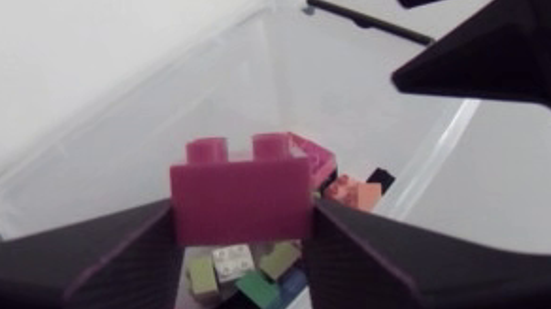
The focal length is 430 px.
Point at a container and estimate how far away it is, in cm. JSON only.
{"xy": [287, 74], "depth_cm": 37.8}
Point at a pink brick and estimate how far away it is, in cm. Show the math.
Location: (242, 200)
Opposite edges: (171, 195), (309, 184)
Size in the image = √((309 - 171)² + (195 - 184)²) = 138 px
Actual size ≈ 3.2 cm
Depth = focal length · actual size / size in the image = 430 · 3.2 / 138 = 10.0 cm
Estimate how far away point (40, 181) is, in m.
0.245
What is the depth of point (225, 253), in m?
0.340
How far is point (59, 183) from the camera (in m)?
0.255
